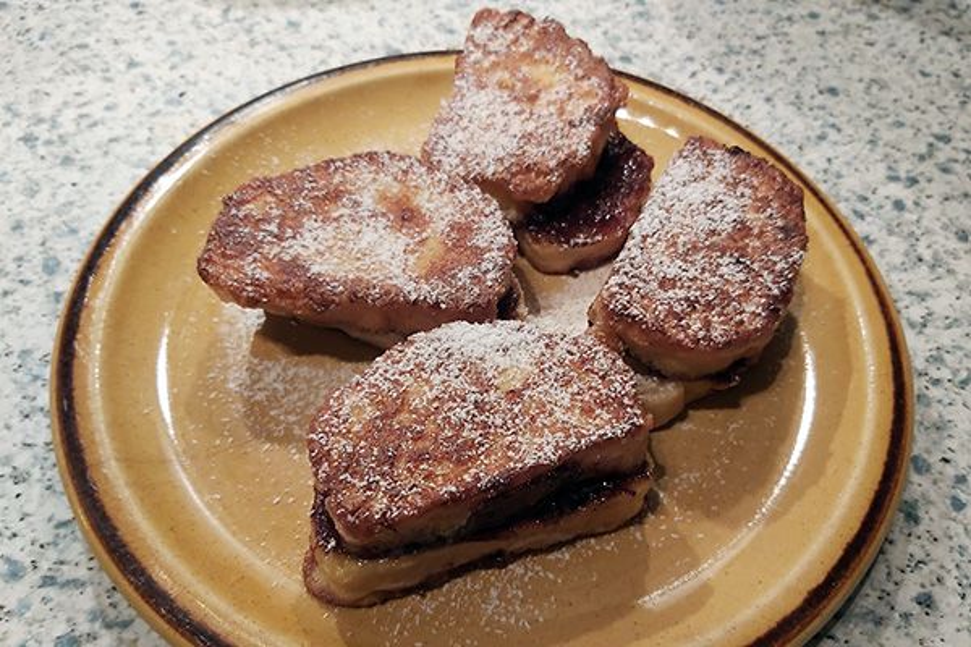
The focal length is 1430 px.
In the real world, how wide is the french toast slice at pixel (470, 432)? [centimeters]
Looks like 5.4 centimeters.
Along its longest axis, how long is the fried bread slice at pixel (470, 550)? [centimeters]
I'd guess 9.1 centimeters.
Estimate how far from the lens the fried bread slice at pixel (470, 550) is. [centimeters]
The camera is 37.5 centimeters from the fried bread slice at pixel (470, 550).
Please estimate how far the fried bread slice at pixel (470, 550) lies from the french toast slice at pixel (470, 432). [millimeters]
They're about 32 millimeters apart.
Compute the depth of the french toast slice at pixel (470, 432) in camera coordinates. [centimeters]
Estimated at 36.9 centimeters.
